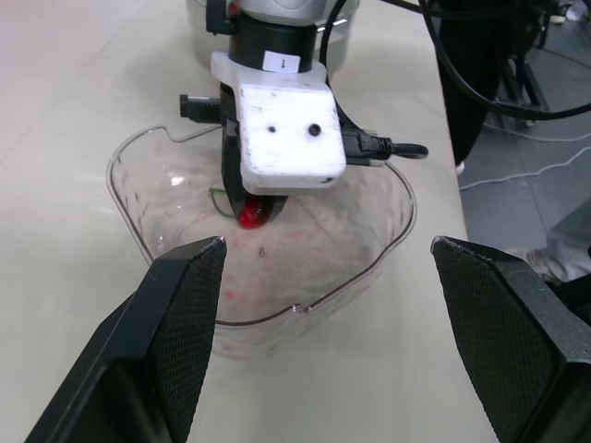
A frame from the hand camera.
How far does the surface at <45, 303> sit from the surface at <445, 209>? The distance from the surface at <445, 209> to the surface at <45, 303> is 30.7 cm.
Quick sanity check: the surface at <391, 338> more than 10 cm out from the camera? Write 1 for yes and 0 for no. 1
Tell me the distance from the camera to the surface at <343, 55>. The photo places the surface at <343, 55> at a depth of 41.3 cm.
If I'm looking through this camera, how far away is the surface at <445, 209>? The photo places the surface at <445, 209> at a depth of 31.2 cm.
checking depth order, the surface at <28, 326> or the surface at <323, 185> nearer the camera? Depth-wise, of the surface at <28, 326> and the surface at <323, 185>, the nearer is the surface at <323, 185>.
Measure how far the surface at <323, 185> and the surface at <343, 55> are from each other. The 3D distance between the surface at <323, 185> and the surface at <343, 55> comes to 29.9 cm.
